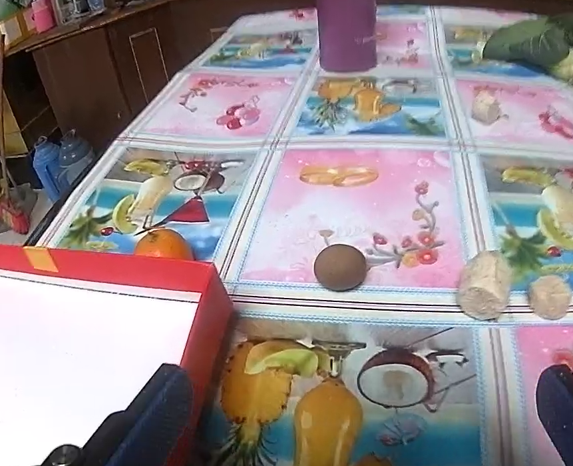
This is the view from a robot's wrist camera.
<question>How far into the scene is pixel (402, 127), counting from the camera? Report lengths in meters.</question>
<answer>Looks like 0.313 m.</answer>
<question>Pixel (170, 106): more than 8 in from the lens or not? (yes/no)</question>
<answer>Yes.</answer>
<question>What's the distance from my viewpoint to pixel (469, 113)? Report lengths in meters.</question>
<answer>Roughly 0.321 m.</answer>
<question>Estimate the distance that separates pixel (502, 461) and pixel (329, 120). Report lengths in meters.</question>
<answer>They're about 0.283 m apart.</answer>
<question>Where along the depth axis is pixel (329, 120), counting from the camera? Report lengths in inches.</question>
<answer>13.2 in.</answer>
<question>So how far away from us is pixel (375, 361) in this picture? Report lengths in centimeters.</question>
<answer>I'd say 17.4 cm.</answer>
